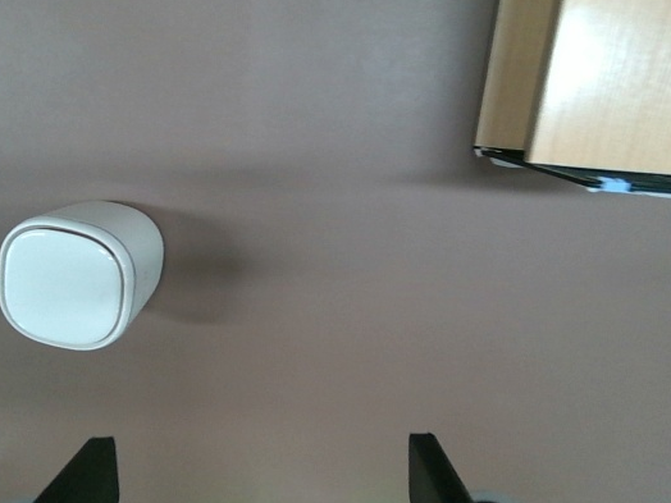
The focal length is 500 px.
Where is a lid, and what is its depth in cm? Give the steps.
Position in the image: (60, 284)
Edges: (1, 285), (123, 291)
Size in the image = √((123 - 1)² + (291 - 285)²) = 122 px
Physical size ≈ 12.0 cm
Depth = focal length × physical size / size in the image = 500 × 12.0 / 122 = 49.2 cm
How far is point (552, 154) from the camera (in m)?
0.39
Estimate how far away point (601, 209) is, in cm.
56.3
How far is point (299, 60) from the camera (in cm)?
52.9
